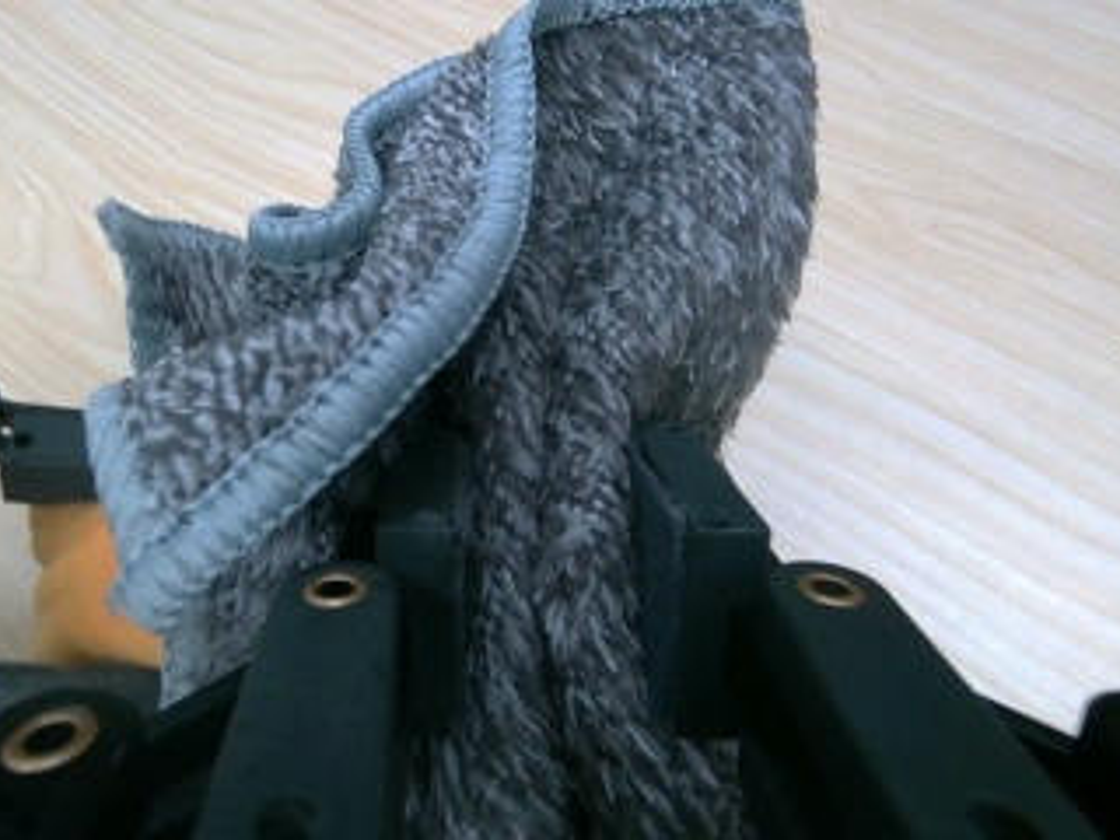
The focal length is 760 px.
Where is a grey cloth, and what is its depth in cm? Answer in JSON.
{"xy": [533, 288], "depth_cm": 9.3}
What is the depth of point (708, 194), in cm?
9.5
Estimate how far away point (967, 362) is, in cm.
22.1
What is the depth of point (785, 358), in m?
0.228
